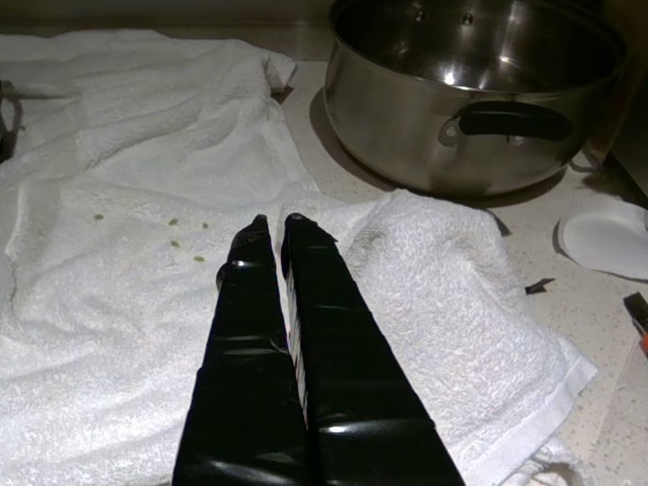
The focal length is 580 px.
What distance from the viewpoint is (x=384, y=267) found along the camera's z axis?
0.347 meters

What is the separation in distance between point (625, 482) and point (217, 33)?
1.983 ft

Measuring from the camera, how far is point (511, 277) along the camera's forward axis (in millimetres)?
370

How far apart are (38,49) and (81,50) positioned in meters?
0.049

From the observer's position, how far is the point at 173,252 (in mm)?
427

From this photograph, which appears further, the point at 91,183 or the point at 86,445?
the point at 91,183

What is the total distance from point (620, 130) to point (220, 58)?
40.0 cm

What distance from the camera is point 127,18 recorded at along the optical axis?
0.694 metres

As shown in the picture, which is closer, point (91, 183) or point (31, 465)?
point (31, 465)

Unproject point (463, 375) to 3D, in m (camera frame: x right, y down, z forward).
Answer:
(0.074, 0.073, 0.327)

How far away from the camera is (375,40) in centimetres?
59.9

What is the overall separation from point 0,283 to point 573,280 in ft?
1.397

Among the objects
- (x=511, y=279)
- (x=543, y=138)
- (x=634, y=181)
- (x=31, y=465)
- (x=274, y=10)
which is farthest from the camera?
(x=274, y=10)

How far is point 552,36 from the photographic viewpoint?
585 millimetres

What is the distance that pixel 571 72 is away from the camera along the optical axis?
1.851ft

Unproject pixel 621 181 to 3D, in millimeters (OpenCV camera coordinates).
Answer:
(269, -56, 573)

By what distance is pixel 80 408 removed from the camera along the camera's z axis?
1.054 ft

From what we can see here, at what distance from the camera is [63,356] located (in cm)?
34.7

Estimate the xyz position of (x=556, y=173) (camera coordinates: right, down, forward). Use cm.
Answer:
(21.2, -6.4, 57.4)

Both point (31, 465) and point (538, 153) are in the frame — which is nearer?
point (31, 465)

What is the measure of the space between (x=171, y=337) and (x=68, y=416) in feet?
0.269

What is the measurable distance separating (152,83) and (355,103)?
0.231m

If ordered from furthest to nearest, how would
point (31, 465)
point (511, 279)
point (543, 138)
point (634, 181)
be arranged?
point (634, 181), point (543, 138), point (511, 279), point (31, 465)
